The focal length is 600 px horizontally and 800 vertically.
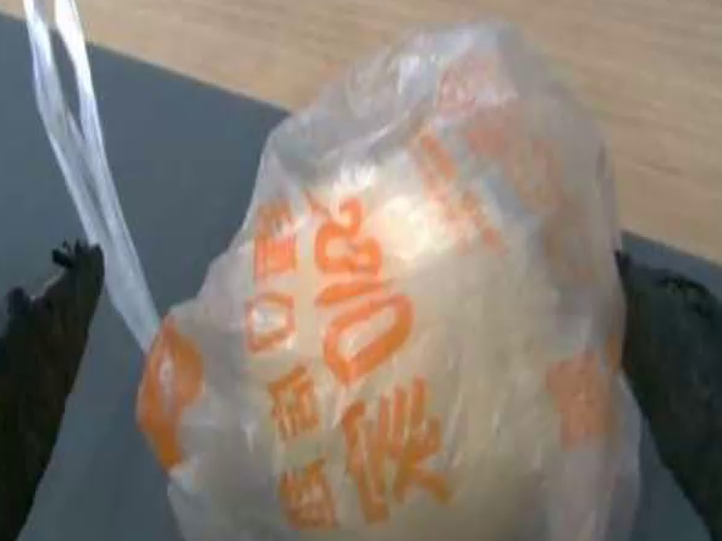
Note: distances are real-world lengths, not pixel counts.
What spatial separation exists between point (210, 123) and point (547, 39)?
0.135 m

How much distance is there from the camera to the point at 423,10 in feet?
0.830

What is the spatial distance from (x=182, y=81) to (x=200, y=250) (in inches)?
2.82

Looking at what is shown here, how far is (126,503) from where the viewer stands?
13.5cm

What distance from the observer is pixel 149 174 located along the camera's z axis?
0.641 feet

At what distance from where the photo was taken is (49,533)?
13.0 centimetres

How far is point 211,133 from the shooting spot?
0.206 m

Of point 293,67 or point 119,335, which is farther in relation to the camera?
point 293,67

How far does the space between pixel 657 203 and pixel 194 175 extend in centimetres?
14.7

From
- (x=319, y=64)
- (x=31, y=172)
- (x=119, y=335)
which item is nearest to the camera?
(x=119, y=335)

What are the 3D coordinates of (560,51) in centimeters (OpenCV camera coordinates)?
(7.6, -6.4, 23.7)

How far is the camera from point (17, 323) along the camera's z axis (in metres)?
0.086

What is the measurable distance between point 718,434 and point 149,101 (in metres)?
0.191

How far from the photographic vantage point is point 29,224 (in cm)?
18.2

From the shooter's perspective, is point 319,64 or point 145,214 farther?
point 319,64

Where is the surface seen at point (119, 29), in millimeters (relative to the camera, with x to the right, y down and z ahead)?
(-103, -78, 244)

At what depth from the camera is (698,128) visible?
8.36 inches
